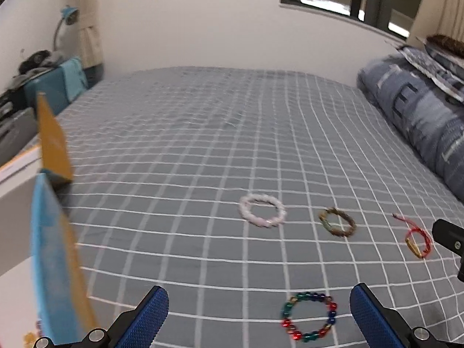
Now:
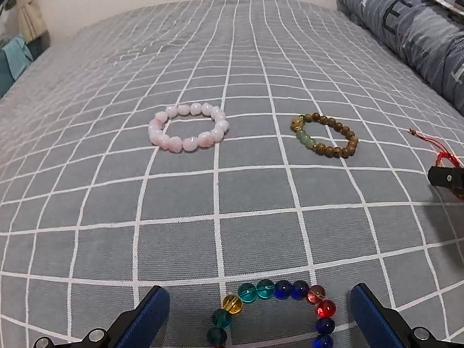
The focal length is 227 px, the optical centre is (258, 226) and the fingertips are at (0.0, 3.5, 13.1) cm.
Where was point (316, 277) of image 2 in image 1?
[329, 293]
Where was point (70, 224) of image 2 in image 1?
[197, 256]
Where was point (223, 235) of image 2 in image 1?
[288, 272]
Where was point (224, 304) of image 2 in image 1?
[290, 300]
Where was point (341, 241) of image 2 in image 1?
[341, 279]
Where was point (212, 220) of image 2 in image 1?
[282, 264]
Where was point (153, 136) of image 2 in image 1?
[245, 214]
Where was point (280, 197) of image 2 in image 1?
[313, 256]
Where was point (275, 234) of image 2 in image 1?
[311, 273]
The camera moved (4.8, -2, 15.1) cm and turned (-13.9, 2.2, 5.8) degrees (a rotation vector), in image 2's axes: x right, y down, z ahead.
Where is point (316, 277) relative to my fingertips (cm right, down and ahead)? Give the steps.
In image 1: (329, 293)
Lens distortion: too large to triangulate
Estimated depth ≈ 12.0 cm
Right of the camera ≈ 3.2 cm
Down from the camera ≈ 2.8 cm
Offset = (right, down, depth) - fingertips = (3.2, 2.8, 12.0) - (0.0, 3.5, 13.1) = (3.2, -0.7, -1.1) cm
Would the fingertips close on that exact spot? maybe
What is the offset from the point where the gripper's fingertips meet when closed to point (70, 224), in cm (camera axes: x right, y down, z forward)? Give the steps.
In image 1: (197, 256)
Lens distortion: too large to triangulate
Estimated depth ≈ 12.0 cm
Right of the camera ≈ -13.4 cm
Down from the camera ≈ -0.2 cm
Offset = (right, down, depth) - fingertips = (-13.4, -0.2, 12.0) - (0.0, 3.5, 13.1) = (-13.4, -3.7, -1.1) cm
Would the fingertips close on that exact spot? no
